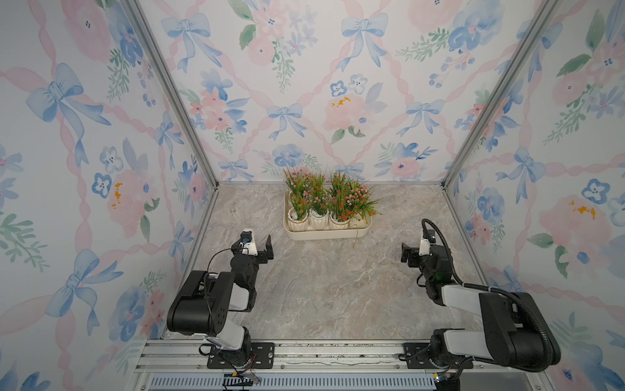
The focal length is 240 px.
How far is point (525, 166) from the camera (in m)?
0.804
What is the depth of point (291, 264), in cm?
95.8
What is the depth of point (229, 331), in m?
0.585
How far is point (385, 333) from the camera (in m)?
0.803
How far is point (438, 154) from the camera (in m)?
1.138
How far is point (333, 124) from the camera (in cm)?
102.3
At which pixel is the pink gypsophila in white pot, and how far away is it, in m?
(297, 182), 1.001 m
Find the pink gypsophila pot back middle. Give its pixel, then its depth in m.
(319, 211), 1.017 m
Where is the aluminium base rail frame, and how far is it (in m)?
(380, 363), 0.749 m
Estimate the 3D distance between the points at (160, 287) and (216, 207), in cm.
41.6
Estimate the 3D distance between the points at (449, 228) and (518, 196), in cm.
28.7
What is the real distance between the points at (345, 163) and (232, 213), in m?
0.583
